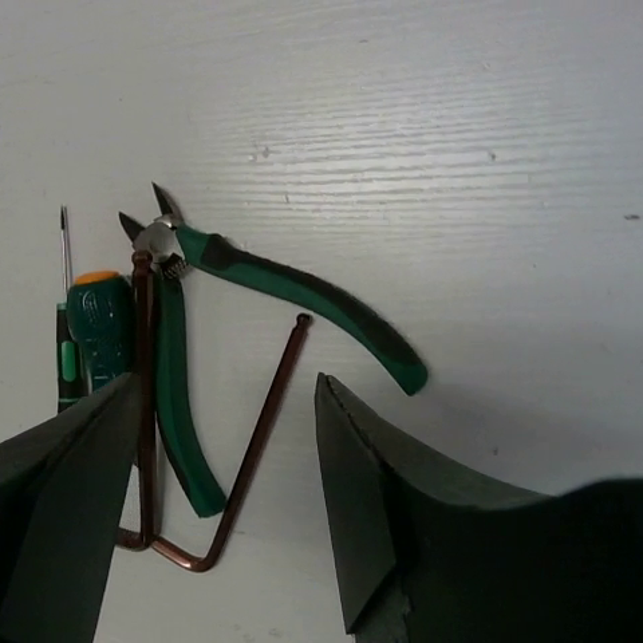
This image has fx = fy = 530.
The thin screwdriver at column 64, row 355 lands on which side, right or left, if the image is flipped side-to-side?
Right

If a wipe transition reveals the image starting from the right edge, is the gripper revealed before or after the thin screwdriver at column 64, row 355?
Before

